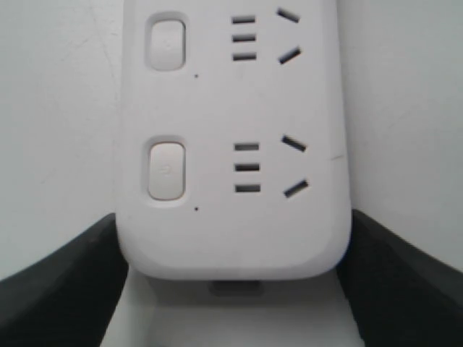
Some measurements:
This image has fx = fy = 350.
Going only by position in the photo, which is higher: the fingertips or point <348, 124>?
point <348, 124>
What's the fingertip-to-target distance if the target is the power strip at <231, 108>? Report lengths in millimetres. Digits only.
50
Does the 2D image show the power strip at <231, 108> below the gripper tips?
no
